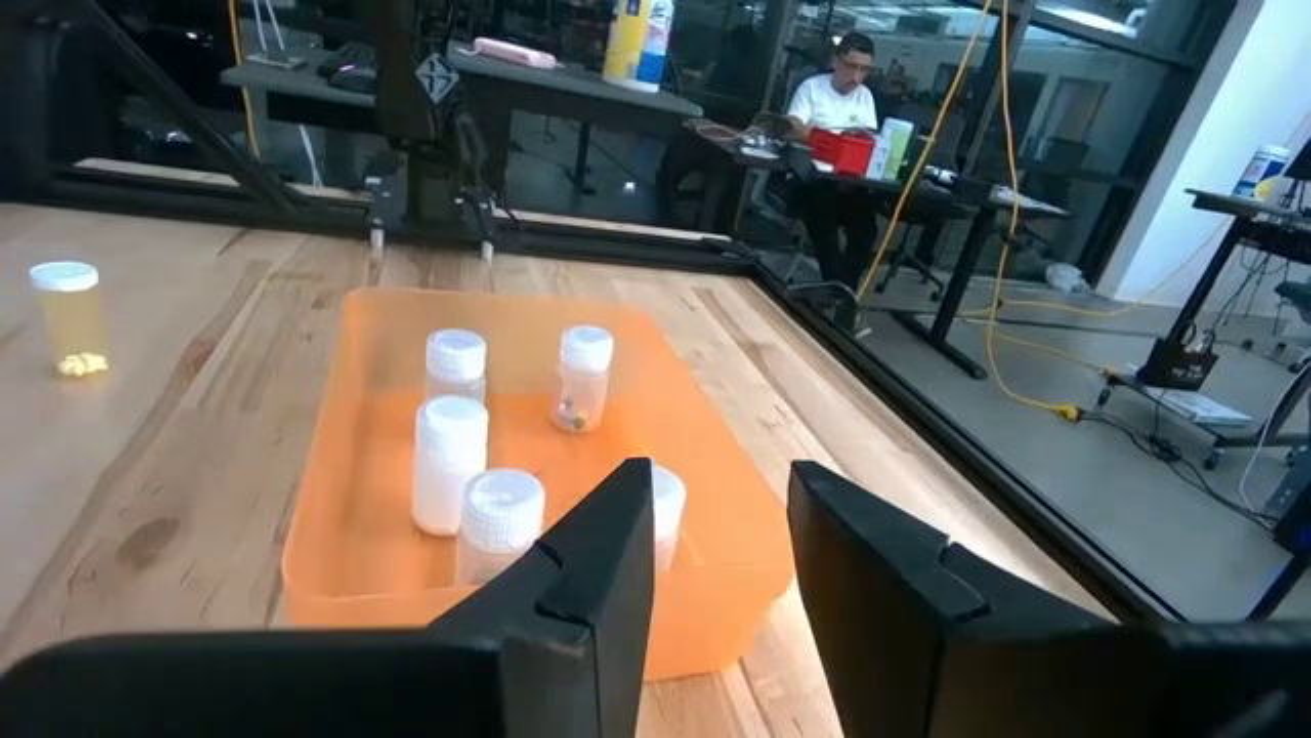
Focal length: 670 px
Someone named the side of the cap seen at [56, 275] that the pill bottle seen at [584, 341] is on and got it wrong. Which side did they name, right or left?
Left

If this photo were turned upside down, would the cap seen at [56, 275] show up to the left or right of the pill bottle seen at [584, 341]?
Right

